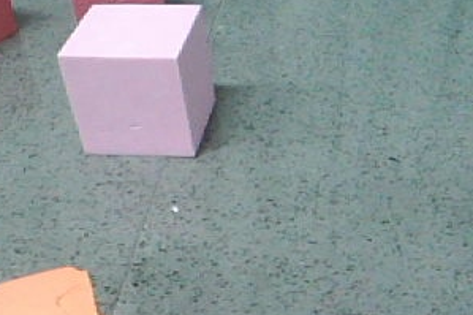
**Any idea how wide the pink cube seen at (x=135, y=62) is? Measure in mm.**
83

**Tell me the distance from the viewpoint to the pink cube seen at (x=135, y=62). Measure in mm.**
389

